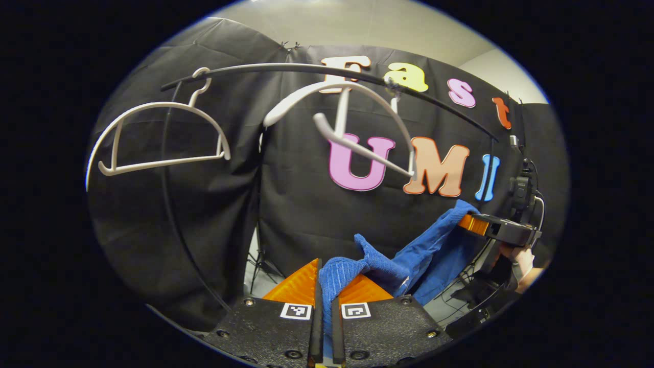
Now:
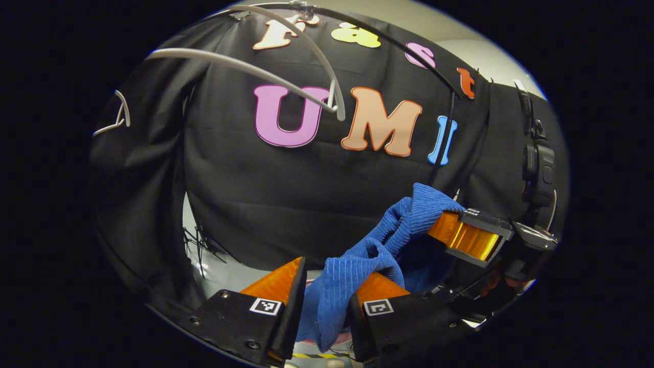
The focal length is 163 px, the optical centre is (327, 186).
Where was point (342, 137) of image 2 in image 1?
[404, 183]
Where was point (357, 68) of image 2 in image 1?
[413, 116]
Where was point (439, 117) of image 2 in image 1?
[484, 156]
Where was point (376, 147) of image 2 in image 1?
[432, 190]
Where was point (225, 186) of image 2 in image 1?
[297, 219]
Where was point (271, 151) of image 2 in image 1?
[342, 193]
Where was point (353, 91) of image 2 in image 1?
[413, 141]
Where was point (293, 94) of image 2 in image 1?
[362, 144]
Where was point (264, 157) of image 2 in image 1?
[337, 197]
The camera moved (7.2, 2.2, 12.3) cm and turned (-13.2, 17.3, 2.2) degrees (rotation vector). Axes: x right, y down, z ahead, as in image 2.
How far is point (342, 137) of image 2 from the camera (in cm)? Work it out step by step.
Match in image 1: (404, 183)
Lens distortion: too large to triangulate
Estimated depth: about 58.5 cm
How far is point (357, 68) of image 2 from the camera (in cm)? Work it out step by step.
Match in image 1: (413, 116)
Lens distortion: too large to triangulate
Estimated depth: about 47.5 cm
